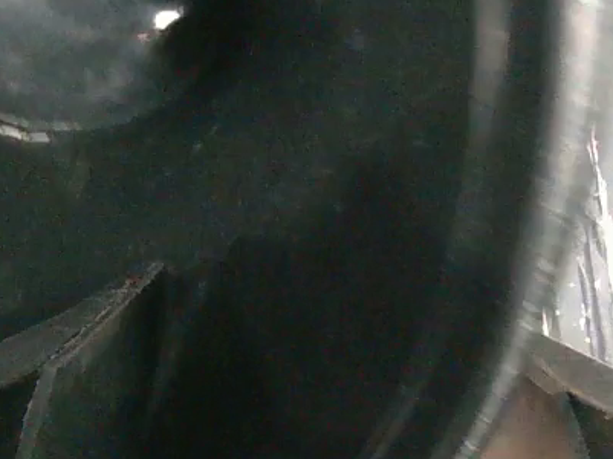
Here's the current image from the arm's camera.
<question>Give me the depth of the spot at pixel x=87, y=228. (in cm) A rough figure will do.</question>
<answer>14 cm.</answer>
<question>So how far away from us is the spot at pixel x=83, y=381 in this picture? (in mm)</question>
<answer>85 mm.</answer>
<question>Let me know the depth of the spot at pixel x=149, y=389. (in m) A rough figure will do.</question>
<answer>0.12 m.</answer>
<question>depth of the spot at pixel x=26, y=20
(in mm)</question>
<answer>149 mm.</answer>
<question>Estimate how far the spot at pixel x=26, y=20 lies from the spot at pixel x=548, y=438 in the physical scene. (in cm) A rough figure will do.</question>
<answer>15 cm.</answer>
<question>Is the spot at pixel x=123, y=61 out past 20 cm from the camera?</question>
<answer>No.</answer>
